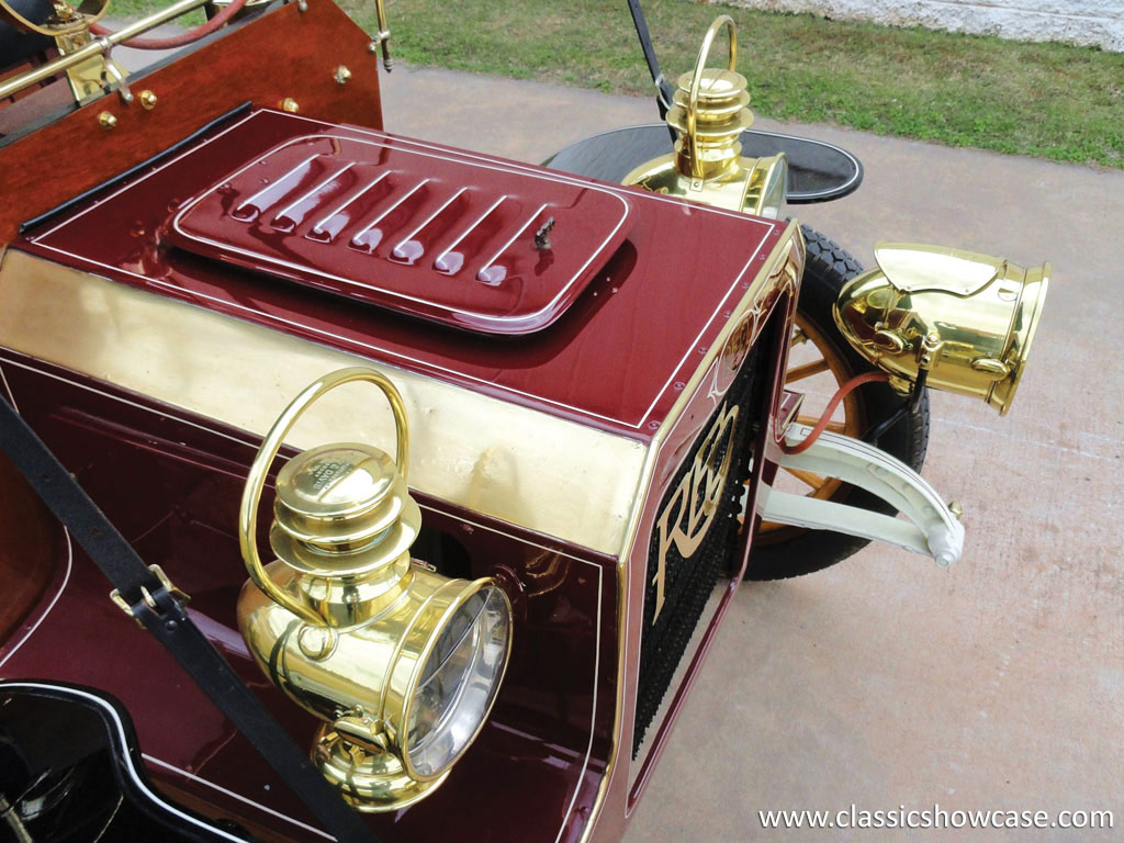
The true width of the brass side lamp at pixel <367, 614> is 0.159 m.
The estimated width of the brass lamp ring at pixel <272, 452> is 0.090 m.
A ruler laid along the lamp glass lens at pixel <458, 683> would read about 0.137 m.
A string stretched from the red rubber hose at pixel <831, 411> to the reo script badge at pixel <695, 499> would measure 0.217 m.
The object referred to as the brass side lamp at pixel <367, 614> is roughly 0.266 m long.
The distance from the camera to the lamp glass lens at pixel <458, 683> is 0.993 m.
